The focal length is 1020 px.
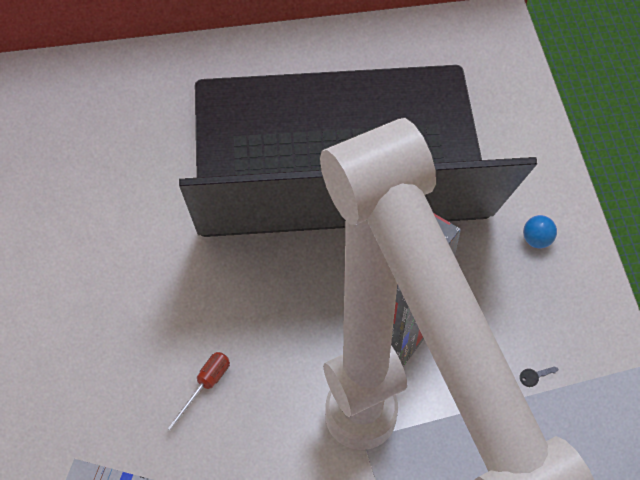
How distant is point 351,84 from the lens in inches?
52.93

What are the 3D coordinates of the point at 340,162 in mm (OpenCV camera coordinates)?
(14, -54, 707)

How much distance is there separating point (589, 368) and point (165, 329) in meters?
0.482

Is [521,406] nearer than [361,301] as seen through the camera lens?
Yes

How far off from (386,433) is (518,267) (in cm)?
27.8

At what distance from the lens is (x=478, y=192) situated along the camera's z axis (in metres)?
1.118

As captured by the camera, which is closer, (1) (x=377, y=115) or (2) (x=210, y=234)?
(2) (x=210, y=234)

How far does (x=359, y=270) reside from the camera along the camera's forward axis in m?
0.814

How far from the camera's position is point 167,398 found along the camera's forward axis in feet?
3.665

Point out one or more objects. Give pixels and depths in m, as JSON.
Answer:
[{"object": "screwdriver", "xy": [206, 379], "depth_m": 1.106}, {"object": "key", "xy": [534, 375], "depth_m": 1.131}]

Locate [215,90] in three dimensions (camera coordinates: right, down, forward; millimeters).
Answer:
(-138, -197, 1337)

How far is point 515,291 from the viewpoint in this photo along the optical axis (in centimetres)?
119.2

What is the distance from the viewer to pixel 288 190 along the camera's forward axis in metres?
1.051

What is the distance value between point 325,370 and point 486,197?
284mm

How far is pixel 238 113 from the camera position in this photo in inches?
51.84

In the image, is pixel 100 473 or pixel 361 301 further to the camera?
pixel 100 473

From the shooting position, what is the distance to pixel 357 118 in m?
1.314

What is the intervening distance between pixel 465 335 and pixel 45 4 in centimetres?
86.4
